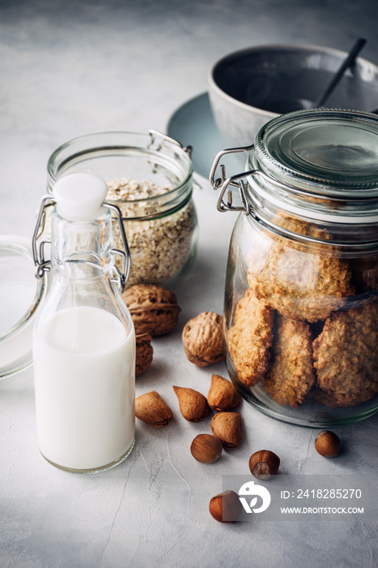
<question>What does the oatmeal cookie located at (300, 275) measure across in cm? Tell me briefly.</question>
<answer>6.5 centimetres or so.</answer>
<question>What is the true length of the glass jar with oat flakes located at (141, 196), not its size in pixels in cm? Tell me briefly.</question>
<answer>12.8 centimetres, roughly.</answer>
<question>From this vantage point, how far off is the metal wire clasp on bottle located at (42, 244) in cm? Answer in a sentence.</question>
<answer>It's roughly 57.9 centimetres from the lens.</answer>
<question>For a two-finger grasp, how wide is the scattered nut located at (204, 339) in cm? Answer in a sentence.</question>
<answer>I'd put it at 2.9 centimetres.</answer>
